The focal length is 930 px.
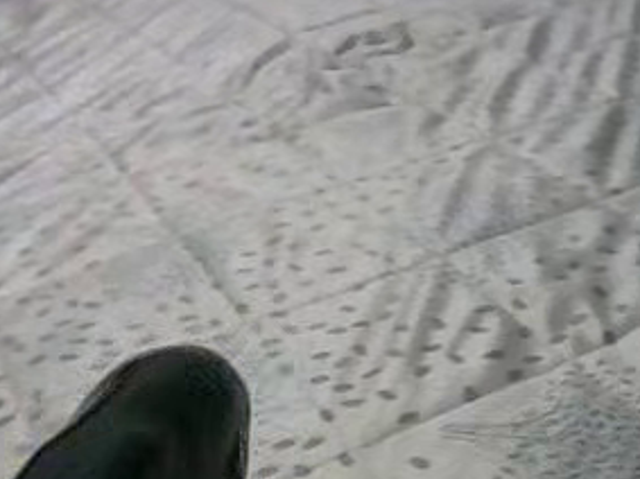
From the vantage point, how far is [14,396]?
1.308ft

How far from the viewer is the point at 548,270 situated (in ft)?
1.369

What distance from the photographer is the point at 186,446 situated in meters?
0.084

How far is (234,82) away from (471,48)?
0.176 metres

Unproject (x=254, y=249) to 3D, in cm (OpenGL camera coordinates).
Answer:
(-3.1, -0.6, -47.7)

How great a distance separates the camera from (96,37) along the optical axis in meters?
0.846

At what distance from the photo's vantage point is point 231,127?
0.624m

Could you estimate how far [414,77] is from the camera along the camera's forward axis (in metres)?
0.664

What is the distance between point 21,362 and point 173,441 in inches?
14.16

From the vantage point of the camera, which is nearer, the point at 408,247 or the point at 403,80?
the point at 408,247

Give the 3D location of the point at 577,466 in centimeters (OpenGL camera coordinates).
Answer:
(8.8, -7.8, -30.3)

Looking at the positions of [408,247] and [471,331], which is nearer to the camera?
[471,331]

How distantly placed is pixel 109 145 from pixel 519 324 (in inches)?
13.38

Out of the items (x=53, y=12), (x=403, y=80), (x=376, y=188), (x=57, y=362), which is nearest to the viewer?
(x=57, y=362)

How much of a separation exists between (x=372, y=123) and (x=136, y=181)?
14.7 centimetres

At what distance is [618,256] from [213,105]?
0.338 meters

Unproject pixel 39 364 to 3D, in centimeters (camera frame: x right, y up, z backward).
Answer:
(-11.8, -5.5, -41.6)

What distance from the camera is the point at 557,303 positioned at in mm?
392

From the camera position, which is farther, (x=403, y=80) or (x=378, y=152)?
(x=403, y=80)

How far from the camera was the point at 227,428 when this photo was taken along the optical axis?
97 mm

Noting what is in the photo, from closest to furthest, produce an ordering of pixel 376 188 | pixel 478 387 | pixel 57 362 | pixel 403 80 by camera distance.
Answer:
pixel 478 387
pixel 57 362
pixel 376 188
pixel 403 80

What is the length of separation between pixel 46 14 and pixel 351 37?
0.332 metres

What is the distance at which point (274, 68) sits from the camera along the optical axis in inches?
28.17
